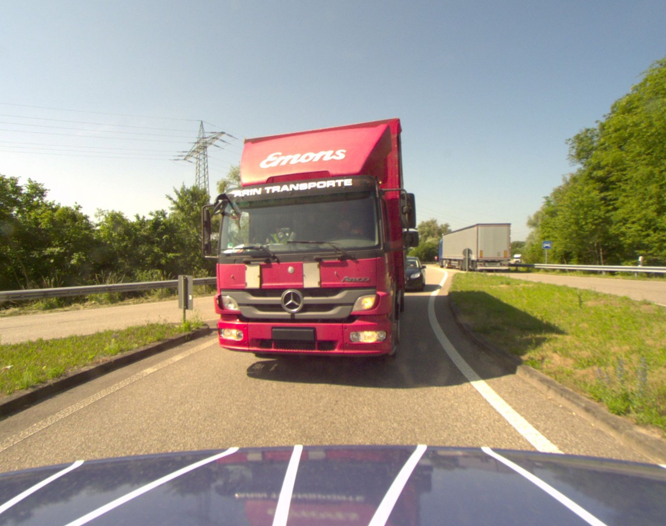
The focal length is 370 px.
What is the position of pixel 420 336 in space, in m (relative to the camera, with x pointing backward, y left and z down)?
(-7.58, -1.70, 1.49)

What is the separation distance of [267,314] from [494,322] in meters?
5.94

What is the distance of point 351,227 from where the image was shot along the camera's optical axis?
5390mm

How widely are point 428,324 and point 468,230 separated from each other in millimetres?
27262

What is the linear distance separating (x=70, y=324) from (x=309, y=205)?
9299 millimetres

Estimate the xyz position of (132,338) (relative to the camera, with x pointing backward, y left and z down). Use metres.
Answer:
(-7.00, 4.08, 1.51)

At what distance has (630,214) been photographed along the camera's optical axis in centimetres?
2742

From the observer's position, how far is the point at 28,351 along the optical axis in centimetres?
609

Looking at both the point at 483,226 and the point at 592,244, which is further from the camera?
the point at 592,244

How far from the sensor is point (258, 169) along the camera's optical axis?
5139 mm

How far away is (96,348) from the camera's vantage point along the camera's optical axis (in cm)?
627

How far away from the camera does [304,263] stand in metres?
4.25

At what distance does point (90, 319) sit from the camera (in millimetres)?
10440

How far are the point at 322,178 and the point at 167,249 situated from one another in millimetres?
22297

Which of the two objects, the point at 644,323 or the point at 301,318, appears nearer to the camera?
the point at 301,318

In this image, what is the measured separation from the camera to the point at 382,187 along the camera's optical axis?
5.25 metres

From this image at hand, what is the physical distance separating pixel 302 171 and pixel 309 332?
6.81 ft

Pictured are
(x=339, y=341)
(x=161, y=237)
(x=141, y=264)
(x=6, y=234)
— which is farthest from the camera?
(x=161, y=237)

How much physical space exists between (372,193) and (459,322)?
4.66 metres

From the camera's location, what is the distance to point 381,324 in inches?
161

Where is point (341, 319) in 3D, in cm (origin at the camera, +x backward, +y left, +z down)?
(-406, -7, 63)

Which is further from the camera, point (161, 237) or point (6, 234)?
point (161, 237)

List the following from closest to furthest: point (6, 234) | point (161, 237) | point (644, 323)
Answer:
point (644, 323) → point (6, 234) → point (161, 237)
